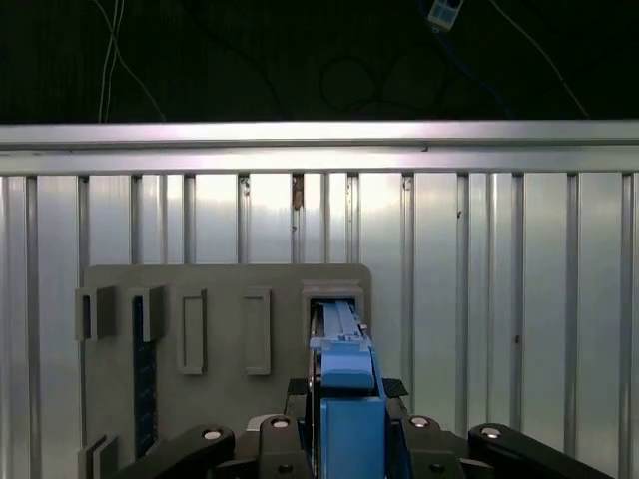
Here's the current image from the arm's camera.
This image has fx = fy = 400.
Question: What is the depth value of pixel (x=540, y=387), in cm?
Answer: 28.9 cm.

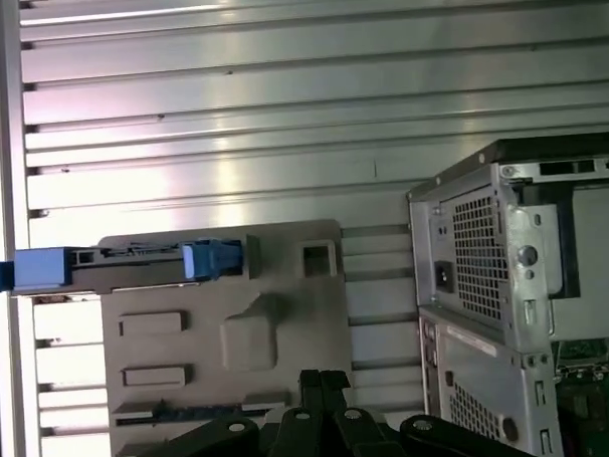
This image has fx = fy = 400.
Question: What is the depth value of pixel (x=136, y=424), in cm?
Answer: 32.2 cm.

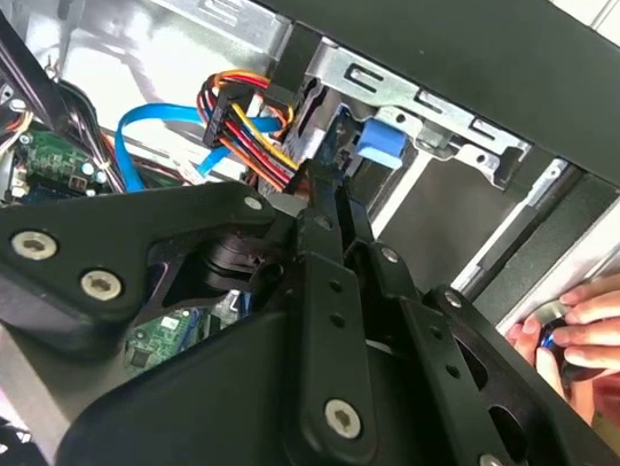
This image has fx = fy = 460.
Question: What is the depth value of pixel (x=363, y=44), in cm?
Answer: 13.0 cm.

